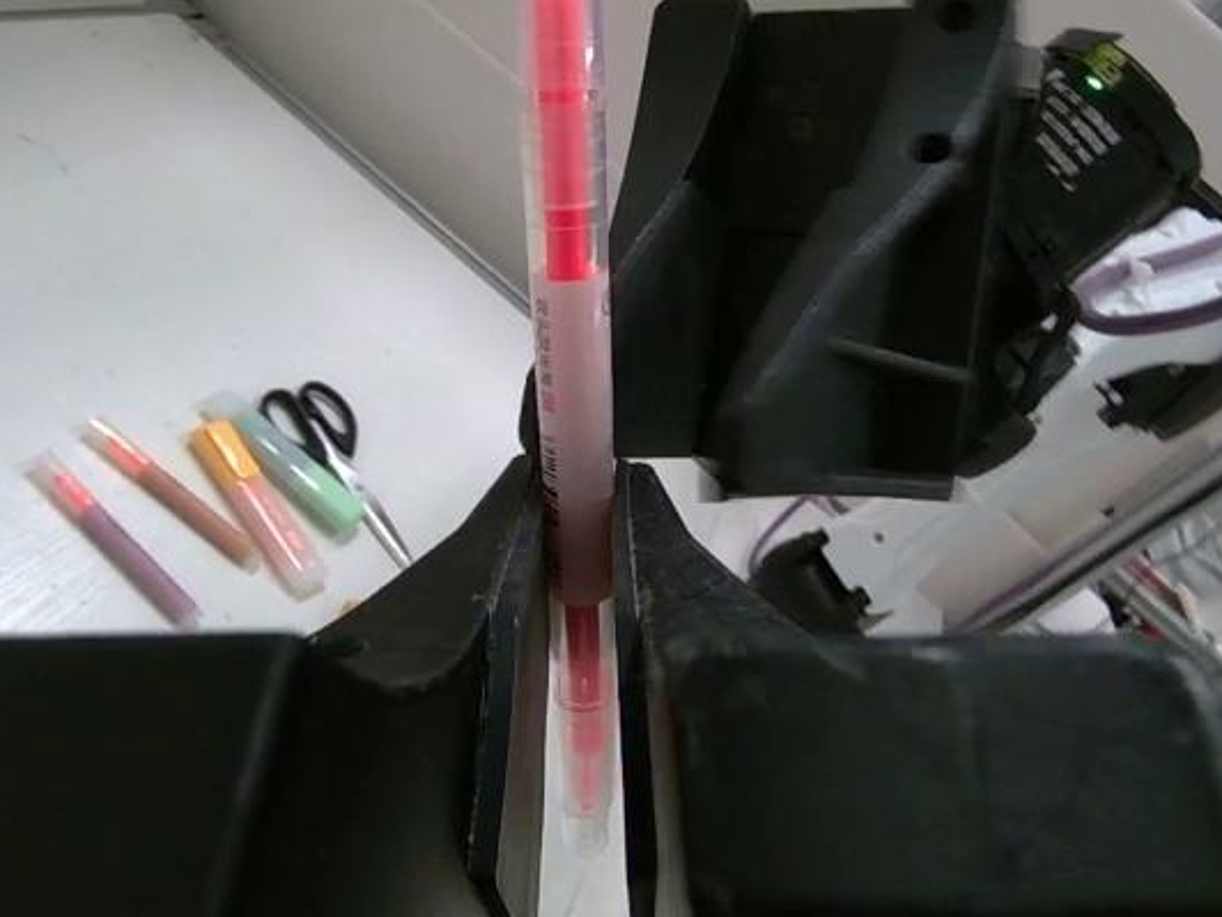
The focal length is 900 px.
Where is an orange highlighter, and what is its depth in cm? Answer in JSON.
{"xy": [217, 447], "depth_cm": 52.5}
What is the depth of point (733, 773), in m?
0.032
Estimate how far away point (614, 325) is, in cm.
15.2
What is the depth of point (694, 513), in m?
0.798
